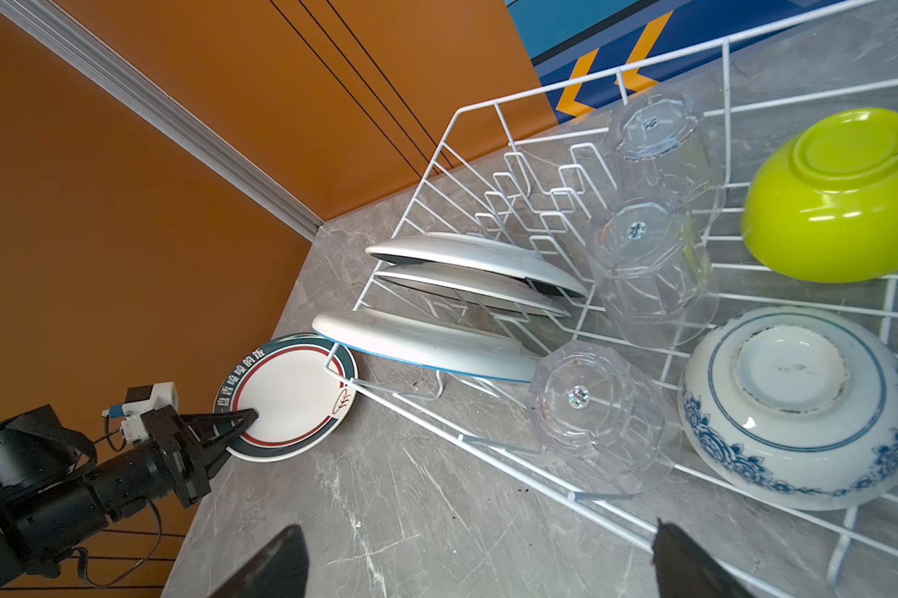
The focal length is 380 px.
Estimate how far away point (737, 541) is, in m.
0.24
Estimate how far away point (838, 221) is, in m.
0.22
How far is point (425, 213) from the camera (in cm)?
62.7
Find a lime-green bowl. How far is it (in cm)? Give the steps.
Position in the image: (854, 198)
Endpoints: (851, 110), (851, 281)
Span in pixels = 281 - 110 = 171 px
Physical span ≈ 9.9 cm
Depth = focal length * physical span / span in pixels = 380 * 9.9 / 171 = 22.0 cm
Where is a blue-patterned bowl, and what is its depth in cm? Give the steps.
Position in the image: (798, 406)
Endpoints: (766, 500), (836, 315)
Span in pixels = sqrt((836 - 766)^2 + (500 - 315)^2) = 198 px
Physical span ≈ 10.4 cm
Depth = focal length * physical span / span in pixels = 380 * 10.4 / 198 = 20.0 cm
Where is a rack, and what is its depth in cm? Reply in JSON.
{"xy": [527, 195], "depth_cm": 50.2}
